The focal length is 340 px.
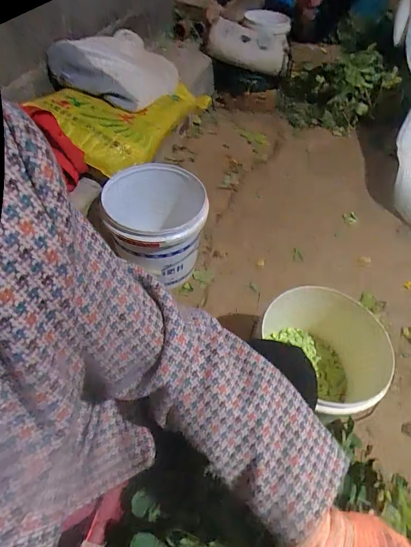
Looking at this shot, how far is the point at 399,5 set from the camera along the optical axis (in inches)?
77.74

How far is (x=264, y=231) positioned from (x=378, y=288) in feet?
1.439

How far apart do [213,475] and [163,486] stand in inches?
3.23

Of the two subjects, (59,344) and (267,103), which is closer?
(59,344)

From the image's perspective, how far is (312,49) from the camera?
143.7cm

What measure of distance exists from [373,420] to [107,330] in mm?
741

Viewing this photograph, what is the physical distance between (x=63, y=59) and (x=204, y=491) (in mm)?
1063

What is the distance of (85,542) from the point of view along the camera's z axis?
49.0cm

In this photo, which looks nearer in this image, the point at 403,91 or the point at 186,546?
the point at 186,546

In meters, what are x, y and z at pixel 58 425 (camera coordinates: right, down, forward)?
(-0.094, 0.098, 0.216)

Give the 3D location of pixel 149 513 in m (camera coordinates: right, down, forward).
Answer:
(-0.083, 0.357, 0.499)

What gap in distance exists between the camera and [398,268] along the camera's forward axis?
999mm

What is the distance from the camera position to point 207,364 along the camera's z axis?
342 millimetres

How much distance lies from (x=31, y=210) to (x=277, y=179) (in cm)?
119.8

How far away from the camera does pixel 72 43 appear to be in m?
0.889

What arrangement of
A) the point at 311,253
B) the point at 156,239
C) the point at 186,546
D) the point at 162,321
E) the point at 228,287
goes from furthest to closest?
the point at 311,253
the point at 228,287
the point at 156,239
the point at 186,546
the point at 162,321

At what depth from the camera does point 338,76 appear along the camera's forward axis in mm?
1551

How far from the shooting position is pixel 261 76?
1449mm

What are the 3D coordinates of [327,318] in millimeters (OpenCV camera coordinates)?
(284, 106, 785)

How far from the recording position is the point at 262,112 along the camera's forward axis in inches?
60.35

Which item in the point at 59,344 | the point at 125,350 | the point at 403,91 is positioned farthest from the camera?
the point at 403,91

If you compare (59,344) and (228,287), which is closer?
(59,344)

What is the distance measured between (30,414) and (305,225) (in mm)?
1167
